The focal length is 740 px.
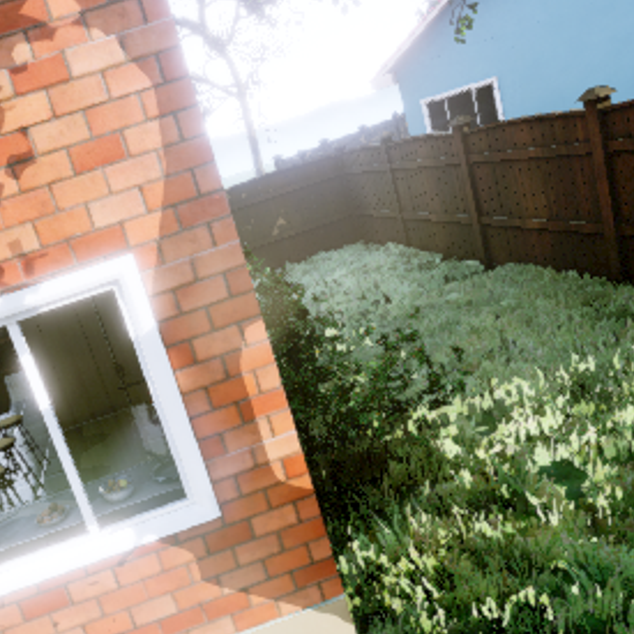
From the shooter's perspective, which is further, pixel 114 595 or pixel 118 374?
pixel 118 374

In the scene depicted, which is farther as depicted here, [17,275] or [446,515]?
[446,515]

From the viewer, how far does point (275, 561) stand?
151 inches

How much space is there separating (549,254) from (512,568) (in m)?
7.32

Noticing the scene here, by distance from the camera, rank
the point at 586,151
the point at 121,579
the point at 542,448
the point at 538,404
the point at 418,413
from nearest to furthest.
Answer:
the point at 121,579 → the point at 542,448 → the point at 538,404 → the point at 418,413 → the point at 586,151

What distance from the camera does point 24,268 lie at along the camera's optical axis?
10.6 feet

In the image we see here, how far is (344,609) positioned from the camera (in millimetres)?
3994

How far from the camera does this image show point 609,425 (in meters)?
6.45

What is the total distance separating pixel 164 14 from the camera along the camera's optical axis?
3.26m

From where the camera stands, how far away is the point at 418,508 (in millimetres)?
5679

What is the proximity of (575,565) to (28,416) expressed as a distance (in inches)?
272

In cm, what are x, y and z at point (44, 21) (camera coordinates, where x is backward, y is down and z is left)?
(-312, -124, 117)

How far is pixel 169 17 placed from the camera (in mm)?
3265

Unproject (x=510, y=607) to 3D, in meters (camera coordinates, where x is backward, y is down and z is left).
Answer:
(-4.49, 1.76, -1.13)

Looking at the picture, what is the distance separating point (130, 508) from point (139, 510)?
0.05m

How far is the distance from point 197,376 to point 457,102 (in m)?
18.5

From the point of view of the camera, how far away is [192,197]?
341 cm

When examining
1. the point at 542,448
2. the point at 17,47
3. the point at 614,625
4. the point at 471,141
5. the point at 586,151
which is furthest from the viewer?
the point at 471,141

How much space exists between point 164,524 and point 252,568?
0.55 m

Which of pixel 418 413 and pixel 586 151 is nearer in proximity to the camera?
pixel 418 413

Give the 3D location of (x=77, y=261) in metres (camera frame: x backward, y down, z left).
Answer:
(-3.30, -0.25, 1.11)

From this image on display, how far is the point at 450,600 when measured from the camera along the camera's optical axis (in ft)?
15.2

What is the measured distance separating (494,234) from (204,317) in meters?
9.96
